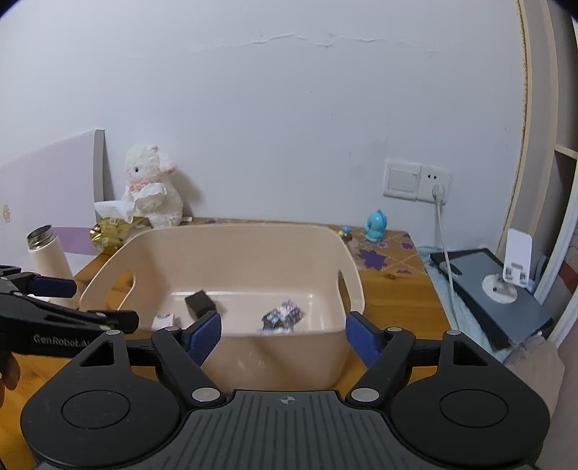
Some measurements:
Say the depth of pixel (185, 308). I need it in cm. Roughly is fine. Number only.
39
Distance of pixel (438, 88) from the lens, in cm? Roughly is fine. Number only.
46
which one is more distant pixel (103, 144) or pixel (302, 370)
pixel (103, 144)
